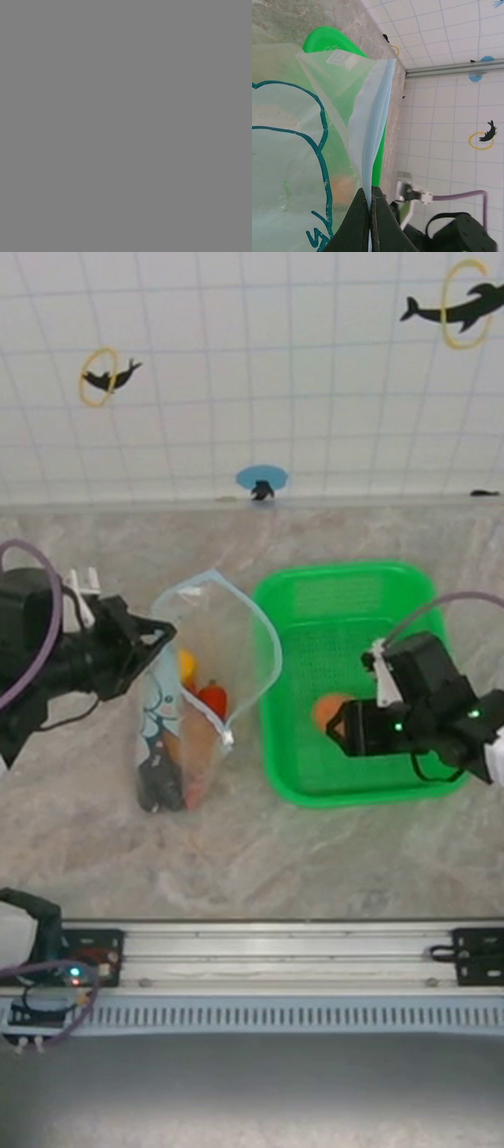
Let me know the depth of point (454, 62). Give it in centimetres. Round it. Approx. 84 cm
Let me know the depth of point (372, 221). Give it in centimetres. Round it. Approx. 7 cm
Let me know the depth of point (375, 11). Give it in centimetres. Round it. Approx. 63 cm
